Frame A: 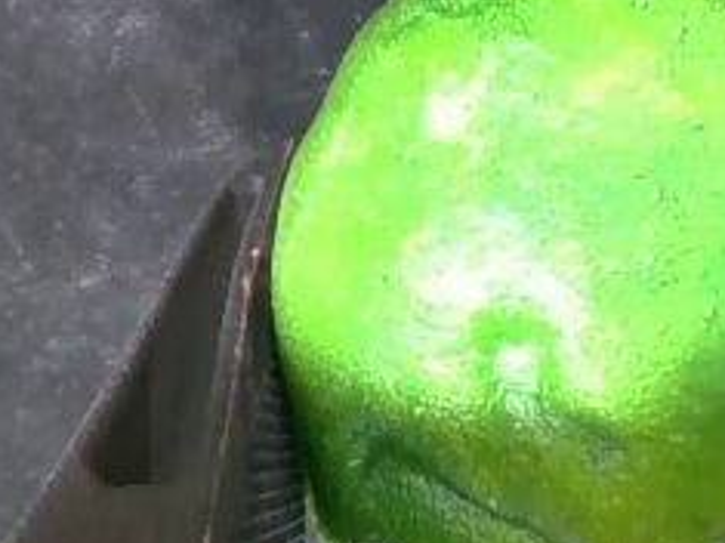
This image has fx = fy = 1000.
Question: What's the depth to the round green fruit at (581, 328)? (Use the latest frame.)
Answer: 0.078 m.

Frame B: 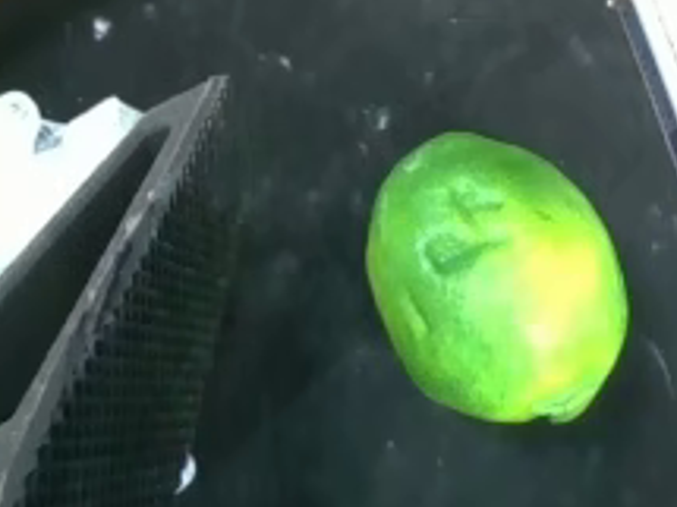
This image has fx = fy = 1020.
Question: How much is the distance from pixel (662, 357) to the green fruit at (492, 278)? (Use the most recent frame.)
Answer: 0.087 m.

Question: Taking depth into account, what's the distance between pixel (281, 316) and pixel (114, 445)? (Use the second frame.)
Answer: 0.213 m.

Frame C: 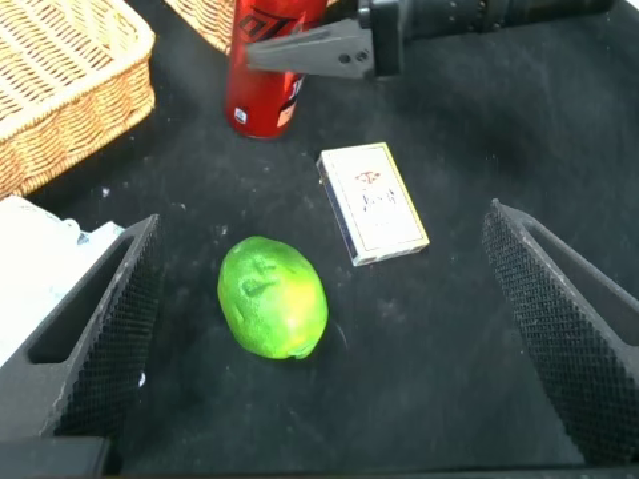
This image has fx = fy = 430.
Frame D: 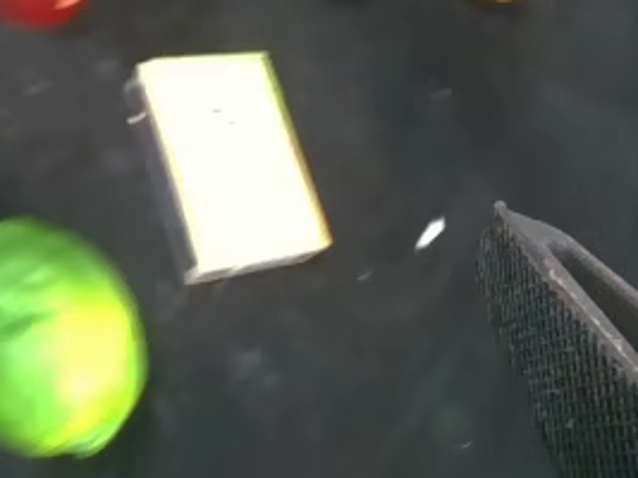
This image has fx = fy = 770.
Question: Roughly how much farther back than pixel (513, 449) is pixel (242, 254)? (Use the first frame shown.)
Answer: 0.024 m.

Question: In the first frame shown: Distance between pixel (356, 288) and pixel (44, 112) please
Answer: 0.057 m.

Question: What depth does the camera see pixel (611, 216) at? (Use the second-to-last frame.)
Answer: 0.445 m.

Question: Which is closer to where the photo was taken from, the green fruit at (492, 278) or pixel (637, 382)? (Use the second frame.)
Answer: The green fruit at (492, 278).

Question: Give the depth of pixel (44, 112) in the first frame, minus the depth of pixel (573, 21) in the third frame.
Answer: -0.442 m.

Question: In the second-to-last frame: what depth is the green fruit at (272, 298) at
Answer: 0.248 m.

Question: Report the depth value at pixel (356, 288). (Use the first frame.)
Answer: 0.087 m.

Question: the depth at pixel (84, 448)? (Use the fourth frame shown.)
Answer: 0.236 m.

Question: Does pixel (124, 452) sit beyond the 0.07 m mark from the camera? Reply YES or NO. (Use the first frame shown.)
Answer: YES.

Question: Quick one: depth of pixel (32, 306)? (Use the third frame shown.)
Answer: 0.182 m.

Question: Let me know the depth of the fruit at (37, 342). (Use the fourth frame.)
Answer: 0.221 m.

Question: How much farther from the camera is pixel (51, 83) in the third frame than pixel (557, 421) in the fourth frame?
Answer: 0.207 m.

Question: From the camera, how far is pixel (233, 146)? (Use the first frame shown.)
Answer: 0.127 m.

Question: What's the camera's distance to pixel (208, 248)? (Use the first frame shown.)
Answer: 0.109 m.

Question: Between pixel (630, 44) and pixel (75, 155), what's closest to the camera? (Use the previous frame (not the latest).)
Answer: Pixel (75, 155).

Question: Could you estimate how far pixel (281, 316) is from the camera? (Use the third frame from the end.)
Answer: 0.304 m.

